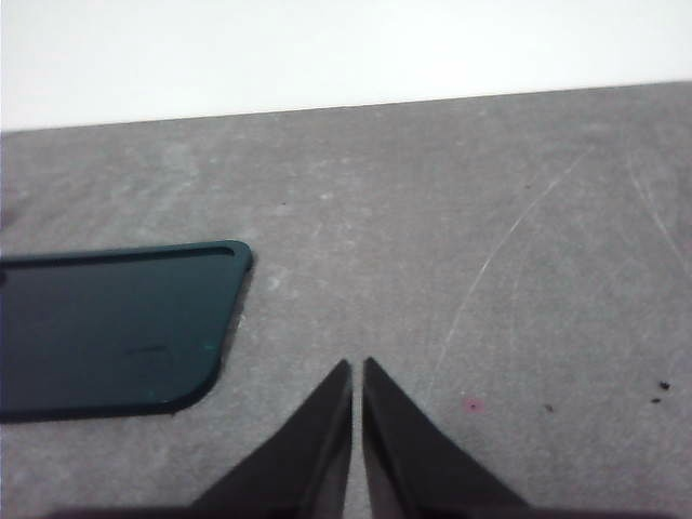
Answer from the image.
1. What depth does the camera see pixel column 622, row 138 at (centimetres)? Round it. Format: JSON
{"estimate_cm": 52}
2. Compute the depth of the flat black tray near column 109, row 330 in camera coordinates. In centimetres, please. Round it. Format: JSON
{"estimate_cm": 32}
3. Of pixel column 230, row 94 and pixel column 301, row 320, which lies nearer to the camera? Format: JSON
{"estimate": "pixel column 301, row 320"}
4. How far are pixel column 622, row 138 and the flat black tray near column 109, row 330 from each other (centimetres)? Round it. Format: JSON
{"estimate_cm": 52}
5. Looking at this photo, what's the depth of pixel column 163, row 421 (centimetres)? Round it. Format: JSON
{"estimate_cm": 26}
